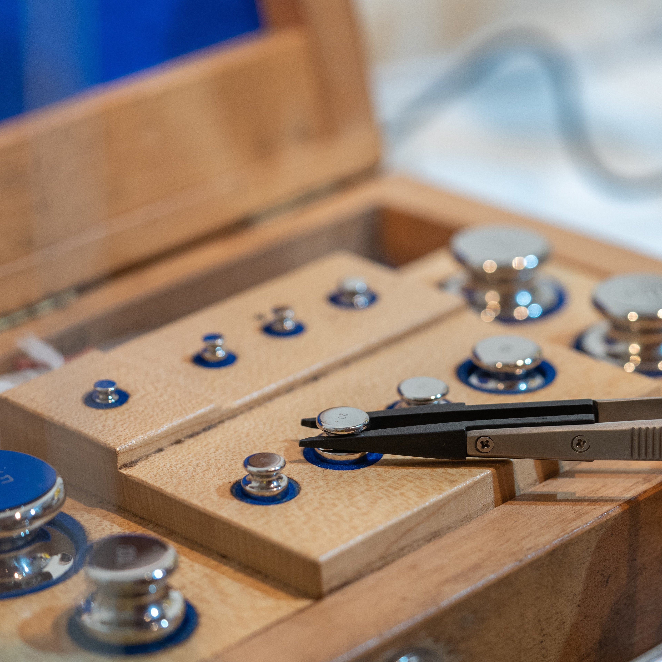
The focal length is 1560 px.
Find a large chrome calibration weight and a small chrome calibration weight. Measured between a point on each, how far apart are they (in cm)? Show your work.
Large chrome calibration weight: at (504, 273), depth: about 42.4 cm
Small chrome calibration weight: at (130, 593), depth: about 29.9 cm
Gap in the image plane: about 10.8 cm
Depth gap = 42.4 - 29.9 = 12.5 cm
Total distance = sqrt(gap in the image plane^2 + depth gap^2) = sqrt(10.8^2 + 12.5^2) = 16.5 cm
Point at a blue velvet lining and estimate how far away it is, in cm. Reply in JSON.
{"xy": [136, 647], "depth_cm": 30.3}
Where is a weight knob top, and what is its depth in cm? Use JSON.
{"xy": [500, 251], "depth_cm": 42.7}
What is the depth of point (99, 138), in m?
0.435
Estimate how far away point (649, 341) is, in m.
0.403
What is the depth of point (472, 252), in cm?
42.8
